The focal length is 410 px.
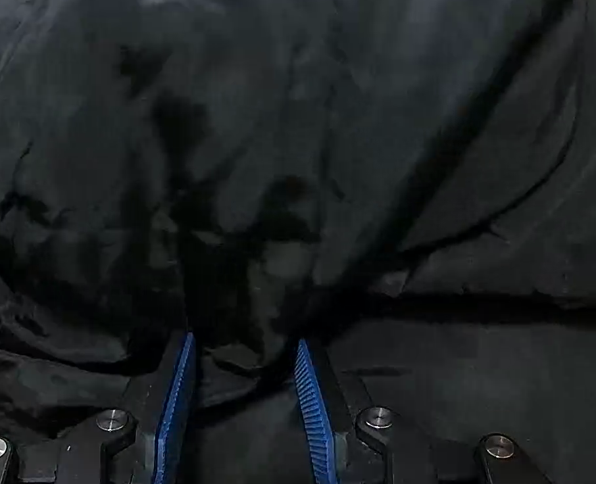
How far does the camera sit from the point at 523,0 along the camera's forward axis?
3.39 inches

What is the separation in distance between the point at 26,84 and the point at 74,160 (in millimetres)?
35

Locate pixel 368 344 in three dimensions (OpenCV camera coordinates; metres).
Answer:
(0.021, 0.030, 0.115)

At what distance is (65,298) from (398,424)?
0.10 metres

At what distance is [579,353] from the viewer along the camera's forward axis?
0.350 ft

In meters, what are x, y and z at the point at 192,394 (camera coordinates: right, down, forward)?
(-0.027, 0.041, 0.101)

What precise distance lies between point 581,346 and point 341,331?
0.08m

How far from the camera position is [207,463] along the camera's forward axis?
3.76 inches

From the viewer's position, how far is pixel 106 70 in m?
0.10

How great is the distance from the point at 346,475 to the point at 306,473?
32 millimetres

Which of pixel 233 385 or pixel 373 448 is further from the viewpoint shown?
pixel 233 385

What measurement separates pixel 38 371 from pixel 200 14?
12.0cm

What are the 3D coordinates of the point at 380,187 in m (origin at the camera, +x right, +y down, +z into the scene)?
(0.021, -0.014, 0.102)

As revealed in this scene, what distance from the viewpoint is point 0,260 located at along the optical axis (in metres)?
0.11

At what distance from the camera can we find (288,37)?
9.9 cm

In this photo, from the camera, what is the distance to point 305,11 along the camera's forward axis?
0.10 m

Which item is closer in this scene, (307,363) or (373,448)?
(373,448)

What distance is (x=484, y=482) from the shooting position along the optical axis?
0.06 m

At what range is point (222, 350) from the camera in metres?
0.11

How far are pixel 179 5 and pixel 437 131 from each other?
7.9 cm
